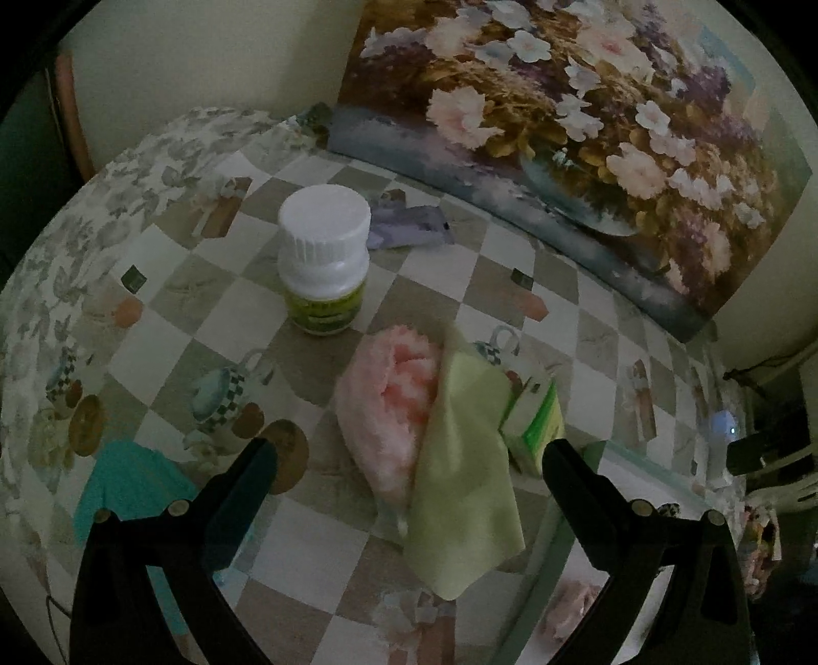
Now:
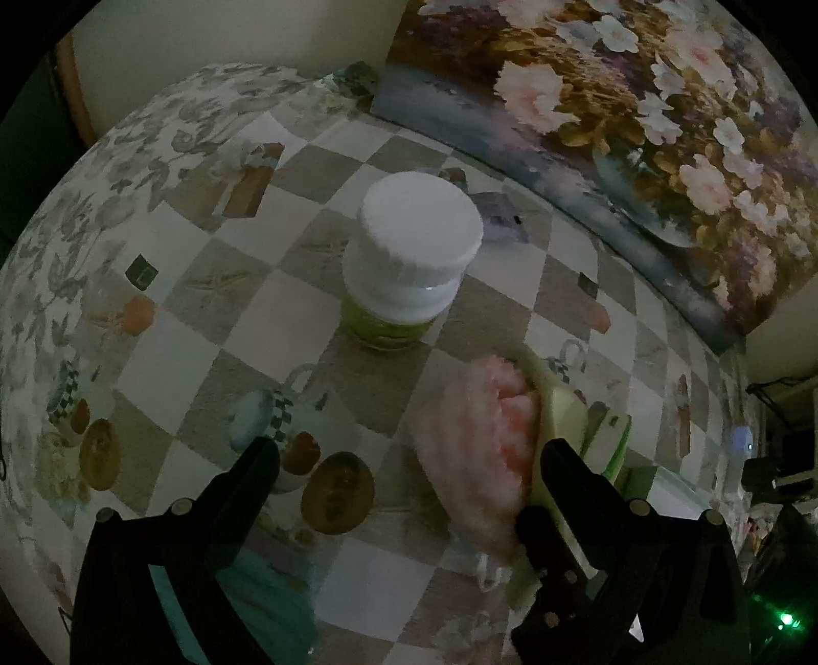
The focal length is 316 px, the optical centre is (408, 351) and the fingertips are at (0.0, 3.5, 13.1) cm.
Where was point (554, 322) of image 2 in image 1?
[484, 311]
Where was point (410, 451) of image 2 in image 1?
[335, 417]
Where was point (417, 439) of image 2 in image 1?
[337, 404]
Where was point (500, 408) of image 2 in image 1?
[395, 367]
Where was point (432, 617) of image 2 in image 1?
[369, 589]
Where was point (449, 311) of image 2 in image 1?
[380, 305]
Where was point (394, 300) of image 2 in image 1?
[306, 278]
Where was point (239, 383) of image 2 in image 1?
[204, 364]
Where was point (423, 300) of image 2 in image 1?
[329, 277]
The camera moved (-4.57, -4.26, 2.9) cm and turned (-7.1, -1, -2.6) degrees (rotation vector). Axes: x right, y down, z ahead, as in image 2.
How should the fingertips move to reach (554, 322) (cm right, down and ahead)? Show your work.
In image 1: (484, 311)
Lens distortion: too large to triangulate
Depth: about 24.0 cm
Right of the camera: about 12.1 cm
Down from the camera: about -2.4 cm
Offset = (right, down, depth) - fingertips = (12.1, -2.4, 24.0) - (0.0, 3.5, 13.1) = (12.1, -5.9, 10.9) cm
Would closing now pinch that exact spot? no
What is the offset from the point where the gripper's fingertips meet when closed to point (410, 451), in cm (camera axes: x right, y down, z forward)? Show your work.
In image 1: (335, 417)
Lens distortion: small
With the camera's turn undone = (335, 417) rotated by (7.1, 1, 2.6) degrees = (340, 374)
Parallax in y = 374 - 451 = -77 px
Pixels from centre = 374 - 351 = 23 px
Depth = (focal length * move down - pixels from centre * move ahead) / parallax = (316 * (-4.26) - 23 * 2.9) / (-77) = (-1346.16 - 66.7) / (-77) = -1412.86 / (-77) = 18.3 cm
Right of the camera: about 0.2 cm
Down from the camera: about 6.0 cm
Offset = (right, down, depth) - fingertips = (0.2, 6.0, 18.3) - (0.0, 3.5, 13.1) = (0.2, 2.5, 5.2) cm
Would closing now pinch that exact spot? no
